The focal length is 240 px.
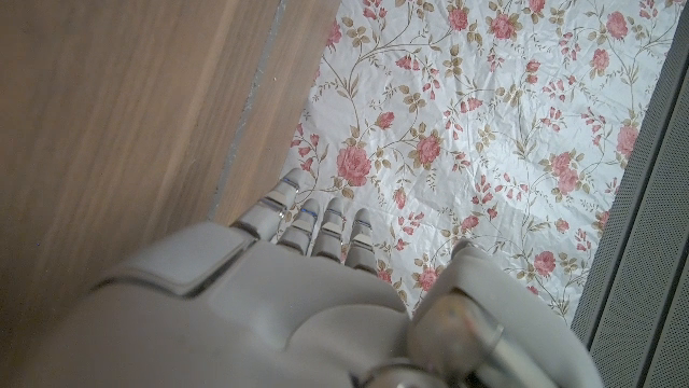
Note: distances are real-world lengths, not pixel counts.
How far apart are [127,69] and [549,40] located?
817 mm

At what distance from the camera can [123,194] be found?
0.430ft

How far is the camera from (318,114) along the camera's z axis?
51.9 cm

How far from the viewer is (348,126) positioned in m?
0.530

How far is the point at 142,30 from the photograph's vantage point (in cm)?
11.0

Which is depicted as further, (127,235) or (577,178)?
(577,178)

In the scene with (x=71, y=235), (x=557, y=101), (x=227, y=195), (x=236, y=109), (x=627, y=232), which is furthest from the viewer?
(x=627, y=232)

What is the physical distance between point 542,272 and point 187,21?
0.794 m

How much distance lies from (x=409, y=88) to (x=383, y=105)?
0.070 meters

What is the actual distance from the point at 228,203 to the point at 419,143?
42.8cm

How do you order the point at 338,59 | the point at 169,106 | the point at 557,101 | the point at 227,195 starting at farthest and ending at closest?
the point at 557,101 > the point at 338,59 > the point at 227,195 > the point at 169,106

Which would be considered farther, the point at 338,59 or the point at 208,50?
the point at 338,59

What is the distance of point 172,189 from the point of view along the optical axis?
0.172 meters

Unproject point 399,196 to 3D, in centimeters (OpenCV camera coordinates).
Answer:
(11.9, -1.2, 55.7)

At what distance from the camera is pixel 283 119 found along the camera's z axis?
0.387 meters

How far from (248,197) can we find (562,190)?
737 mm

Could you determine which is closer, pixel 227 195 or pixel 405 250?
pixel 227 195

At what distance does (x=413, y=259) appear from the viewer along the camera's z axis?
562mm

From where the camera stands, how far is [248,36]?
0.201 m

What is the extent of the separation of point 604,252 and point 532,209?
0.947 metres

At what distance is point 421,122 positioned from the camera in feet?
1.811

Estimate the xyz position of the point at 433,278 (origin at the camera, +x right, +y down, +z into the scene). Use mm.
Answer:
(201, 168, 569)

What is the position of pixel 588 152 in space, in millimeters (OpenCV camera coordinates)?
(608, -116, 607)
